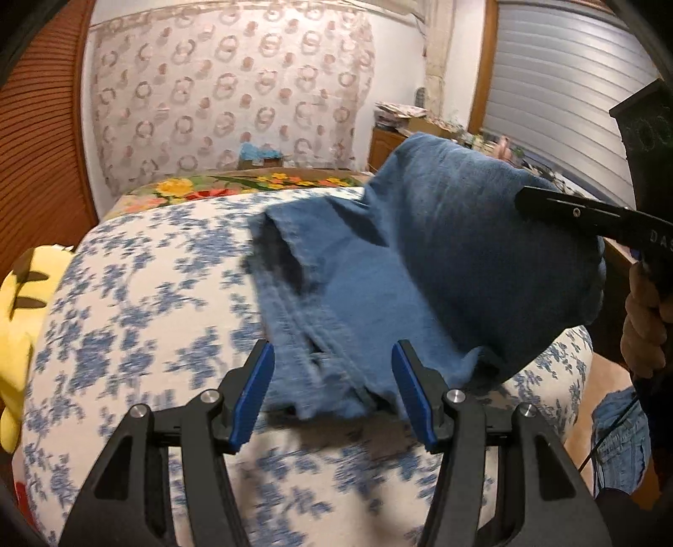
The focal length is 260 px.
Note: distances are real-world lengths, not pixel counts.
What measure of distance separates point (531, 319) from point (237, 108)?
2092 mm

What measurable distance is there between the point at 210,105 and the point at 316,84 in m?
0.830

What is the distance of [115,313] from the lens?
0.183 m

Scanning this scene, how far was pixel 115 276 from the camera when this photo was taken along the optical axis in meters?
0.219

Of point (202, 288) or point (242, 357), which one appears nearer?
point (242, 357)

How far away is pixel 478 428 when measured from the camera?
5.7 centimetres

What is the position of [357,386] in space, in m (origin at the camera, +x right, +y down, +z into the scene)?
(0.014, 0.065, 0.148)

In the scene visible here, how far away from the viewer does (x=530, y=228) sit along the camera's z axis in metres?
0.125

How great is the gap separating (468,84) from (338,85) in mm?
1048

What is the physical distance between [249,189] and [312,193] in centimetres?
82.4

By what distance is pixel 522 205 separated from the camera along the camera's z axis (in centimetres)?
12.3

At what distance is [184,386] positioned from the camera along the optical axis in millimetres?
152

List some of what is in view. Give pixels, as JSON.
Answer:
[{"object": "yellow plush toy", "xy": [17, 319]}]

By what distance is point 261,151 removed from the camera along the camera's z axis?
1779 millimetres

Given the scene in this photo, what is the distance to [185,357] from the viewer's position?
0.170m

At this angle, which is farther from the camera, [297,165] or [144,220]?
[297,165]

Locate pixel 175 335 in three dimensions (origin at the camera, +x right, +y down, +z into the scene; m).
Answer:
(-0.133, 0.047, 0.183)

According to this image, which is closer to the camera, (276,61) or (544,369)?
(544,369)
